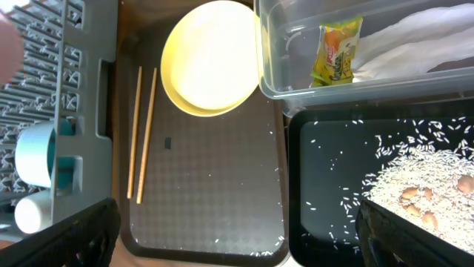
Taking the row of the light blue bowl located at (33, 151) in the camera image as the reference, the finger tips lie below it.
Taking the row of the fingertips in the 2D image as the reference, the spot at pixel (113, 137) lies above it.
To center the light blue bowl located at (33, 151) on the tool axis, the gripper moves 302 millimetres to the left and 102 millimetres down.
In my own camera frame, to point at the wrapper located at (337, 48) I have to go up.
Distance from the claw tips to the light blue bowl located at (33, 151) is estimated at 397 millimetres.
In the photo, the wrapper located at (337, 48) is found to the right of the gripper.
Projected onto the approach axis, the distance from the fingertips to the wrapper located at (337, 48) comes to 223 millimetres.
